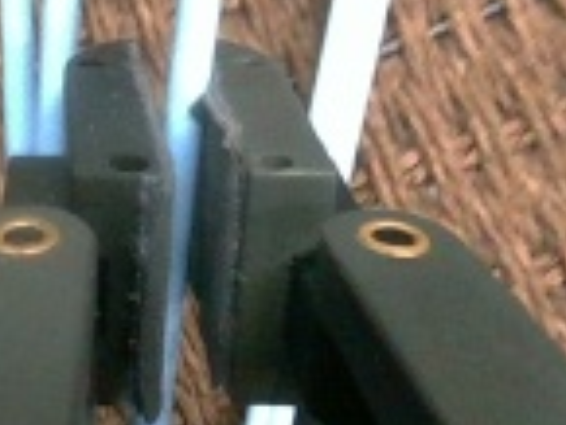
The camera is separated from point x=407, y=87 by 18.5 cm.
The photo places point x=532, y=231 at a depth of 18.6 cm.
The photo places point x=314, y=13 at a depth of 18.4 cm.
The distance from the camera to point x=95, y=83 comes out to 10.4 cm.
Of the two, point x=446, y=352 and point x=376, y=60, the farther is point x=376, y=60.
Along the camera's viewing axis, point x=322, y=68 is 18.1 cm out.
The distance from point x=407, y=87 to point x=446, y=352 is 12.3 cm.
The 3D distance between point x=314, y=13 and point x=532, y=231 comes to 6.3 cm.
